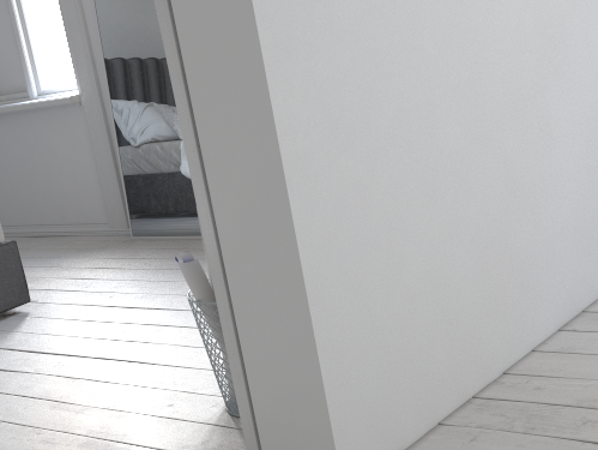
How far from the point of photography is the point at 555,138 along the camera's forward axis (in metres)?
3.18

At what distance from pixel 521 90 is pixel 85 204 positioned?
12.3ft

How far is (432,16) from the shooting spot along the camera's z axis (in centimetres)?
266

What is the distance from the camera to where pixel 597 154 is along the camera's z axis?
341cm

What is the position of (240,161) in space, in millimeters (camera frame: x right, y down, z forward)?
(-126, -135, 2278)

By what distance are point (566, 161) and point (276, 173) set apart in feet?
4.35

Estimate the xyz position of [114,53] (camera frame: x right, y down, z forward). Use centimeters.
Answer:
(-98, -91, 568)

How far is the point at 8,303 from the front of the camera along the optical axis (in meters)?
4.57

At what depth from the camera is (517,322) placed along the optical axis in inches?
117

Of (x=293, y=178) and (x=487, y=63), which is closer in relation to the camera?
(x=293, y=178)

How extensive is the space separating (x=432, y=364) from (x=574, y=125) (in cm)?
105

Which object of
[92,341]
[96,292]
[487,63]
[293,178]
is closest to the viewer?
[293,178]

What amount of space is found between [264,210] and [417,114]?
55cm

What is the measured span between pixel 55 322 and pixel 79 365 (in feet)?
2.35

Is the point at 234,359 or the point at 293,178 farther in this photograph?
the point at 234,359

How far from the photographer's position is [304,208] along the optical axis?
2262 mm

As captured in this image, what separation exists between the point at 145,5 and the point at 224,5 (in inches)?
134

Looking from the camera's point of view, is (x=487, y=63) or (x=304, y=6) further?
(x=487, y=63)

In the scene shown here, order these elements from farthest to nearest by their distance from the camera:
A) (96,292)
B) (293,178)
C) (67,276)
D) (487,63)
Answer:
(67,276) > (96,292) > (487,63) > (293,178)

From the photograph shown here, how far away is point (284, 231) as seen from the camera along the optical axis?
225cm

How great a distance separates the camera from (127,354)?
3721mm

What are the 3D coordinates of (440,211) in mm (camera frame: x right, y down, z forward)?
(355, -33, 2677)

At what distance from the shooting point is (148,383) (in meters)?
3.38
